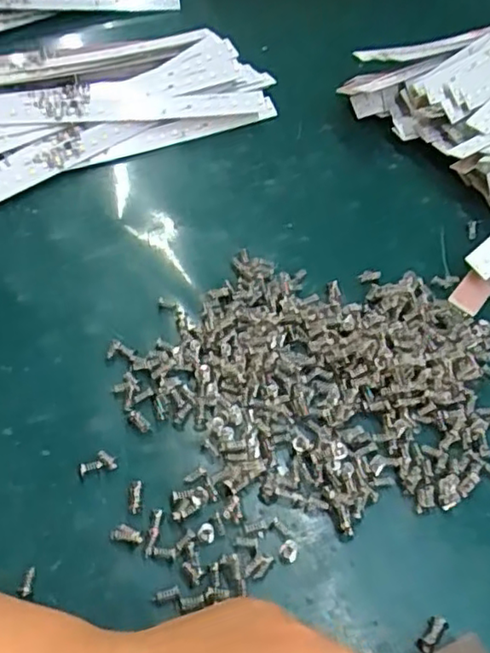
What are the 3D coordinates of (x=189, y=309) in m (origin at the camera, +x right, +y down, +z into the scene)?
(-0.032, -0.010, 0.362)

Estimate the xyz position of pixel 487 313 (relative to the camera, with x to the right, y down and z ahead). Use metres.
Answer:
(0.142, -0.008, 0.385)

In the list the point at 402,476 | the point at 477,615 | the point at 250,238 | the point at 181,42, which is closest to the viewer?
the point at 477,615

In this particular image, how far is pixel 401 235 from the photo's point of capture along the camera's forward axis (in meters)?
0.419

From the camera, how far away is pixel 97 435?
0.313 metres

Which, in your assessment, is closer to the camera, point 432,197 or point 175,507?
point 175,507

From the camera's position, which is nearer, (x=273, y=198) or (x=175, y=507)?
(x=175, y=507)

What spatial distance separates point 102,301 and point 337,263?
0.147 meters

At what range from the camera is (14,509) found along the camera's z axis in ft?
0.937

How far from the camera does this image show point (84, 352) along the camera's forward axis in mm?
342

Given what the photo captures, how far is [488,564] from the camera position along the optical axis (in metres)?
0.298

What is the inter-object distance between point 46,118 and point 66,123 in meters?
0.014

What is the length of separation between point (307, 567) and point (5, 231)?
270 millimetres

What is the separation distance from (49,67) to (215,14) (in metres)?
0.217

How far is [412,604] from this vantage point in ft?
0.927

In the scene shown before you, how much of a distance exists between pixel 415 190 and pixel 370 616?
0.955ft

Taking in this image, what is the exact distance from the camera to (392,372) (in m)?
0.341

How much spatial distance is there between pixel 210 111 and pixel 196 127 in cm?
1.6

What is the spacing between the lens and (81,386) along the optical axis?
1.080ft

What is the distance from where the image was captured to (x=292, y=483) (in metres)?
0.305

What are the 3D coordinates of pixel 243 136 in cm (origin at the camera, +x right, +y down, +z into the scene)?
(-0.2, -14.5, 47.8)

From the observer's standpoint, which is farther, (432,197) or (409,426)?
(432,197)

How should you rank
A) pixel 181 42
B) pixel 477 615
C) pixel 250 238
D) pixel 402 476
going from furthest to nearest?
pixel 181 42
pixel 250 238
pixel 402 476
pixel 477 615
